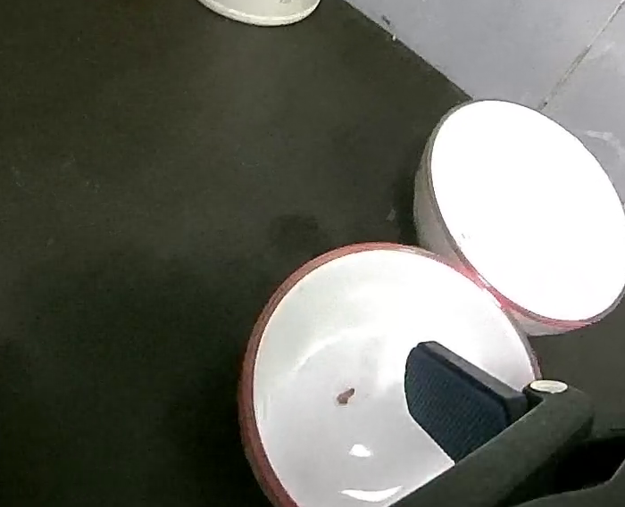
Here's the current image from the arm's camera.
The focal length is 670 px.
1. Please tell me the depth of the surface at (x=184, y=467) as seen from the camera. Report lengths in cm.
The surface at (x=184, y=467) sits about 17.9cm away.
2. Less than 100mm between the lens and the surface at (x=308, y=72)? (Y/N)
N
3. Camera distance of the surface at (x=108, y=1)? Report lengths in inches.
It's 9.8in away.
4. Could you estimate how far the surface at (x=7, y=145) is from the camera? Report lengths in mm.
Its depth is about 205mm.
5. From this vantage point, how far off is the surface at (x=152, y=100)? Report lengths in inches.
Maybe 9.2in.
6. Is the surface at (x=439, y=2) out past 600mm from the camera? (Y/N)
N
